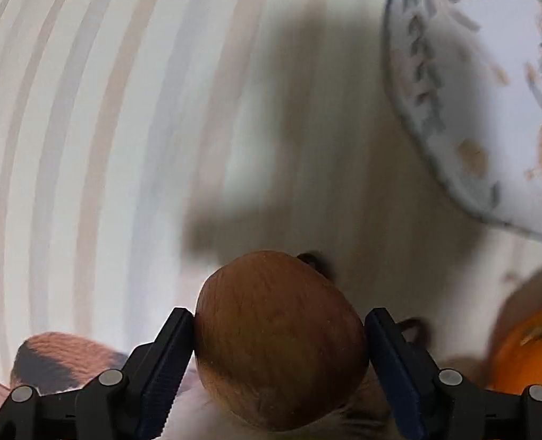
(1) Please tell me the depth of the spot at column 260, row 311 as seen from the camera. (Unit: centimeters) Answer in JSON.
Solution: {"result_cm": 9.4}
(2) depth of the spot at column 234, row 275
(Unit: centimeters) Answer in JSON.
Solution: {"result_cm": 10.8}
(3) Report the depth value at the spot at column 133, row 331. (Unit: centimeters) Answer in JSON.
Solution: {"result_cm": 15.9}
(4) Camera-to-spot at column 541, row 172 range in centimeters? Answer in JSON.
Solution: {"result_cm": 14.0}
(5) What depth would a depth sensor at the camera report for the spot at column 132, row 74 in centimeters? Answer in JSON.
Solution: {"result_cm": 15.5}
